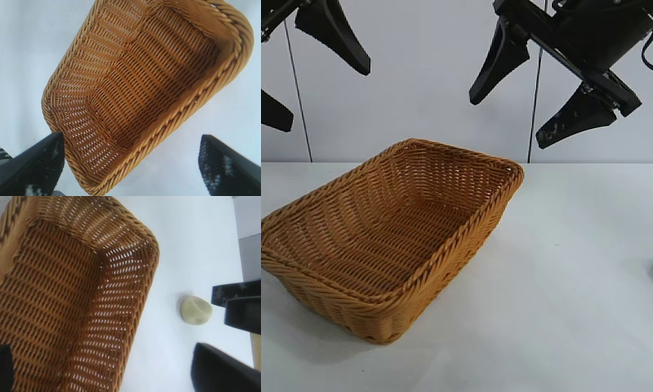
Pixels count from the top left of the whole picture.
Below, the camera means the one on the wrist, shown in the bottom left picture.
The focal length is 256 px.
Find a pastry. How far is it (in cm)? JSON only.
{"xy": [196, 309], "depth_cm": 49.6}
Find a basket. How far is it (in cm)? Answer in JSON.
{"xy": [58, 310], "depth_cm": 33.1}
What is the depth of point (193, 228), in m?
0.55
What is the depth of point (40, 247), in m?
0.32
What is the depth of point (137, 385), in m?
0.43
